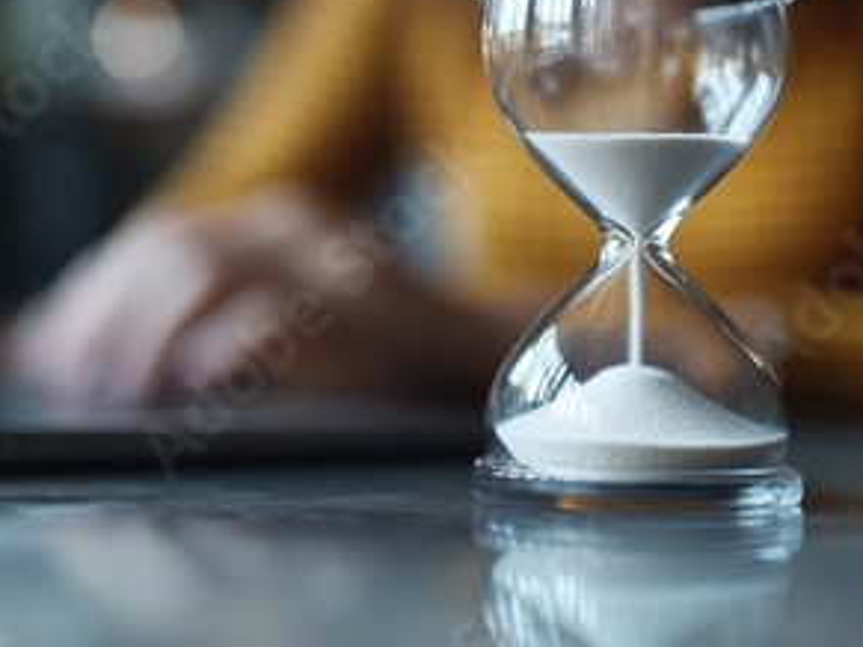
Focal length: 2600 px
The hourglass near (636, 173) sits 0.712 meters from the camera.
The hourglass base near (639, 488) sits 0.685 meters from the camera.
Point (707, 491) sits 0.685 meters from the camera.
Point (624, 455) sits 0.690 meters from the camera.
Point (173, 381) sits 1.047 meters from the camera.
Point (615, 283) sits 0.714 meters from the camera.
